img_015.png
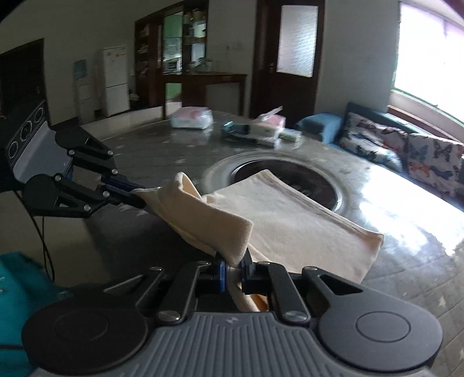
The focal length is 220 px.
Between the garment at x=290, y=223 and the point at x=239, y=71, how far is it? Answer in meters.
2.6m
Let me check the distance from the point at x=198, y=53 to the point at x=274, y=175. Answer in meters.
2.8m
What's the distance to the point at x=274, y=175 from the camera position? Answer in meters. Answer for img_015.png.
0.5m
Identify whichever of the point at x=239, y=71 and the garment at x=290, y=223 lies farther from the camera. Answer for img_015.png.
the point at x=239, y=71
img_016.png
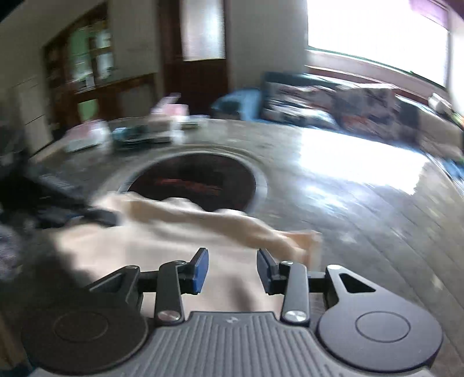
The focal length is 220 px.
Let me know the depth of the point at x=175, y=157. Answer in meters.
0.4m
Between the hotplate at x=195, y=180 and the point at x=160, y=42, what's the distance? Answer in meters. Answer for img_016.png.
2.5m
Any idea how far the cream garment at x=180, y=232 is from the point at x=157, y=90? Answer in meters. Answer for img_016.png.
2.6m
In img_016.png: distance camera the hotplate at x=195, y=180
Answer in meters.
0.4m
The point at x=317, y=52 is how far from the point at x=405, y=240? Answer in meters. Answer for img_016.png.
2.6m
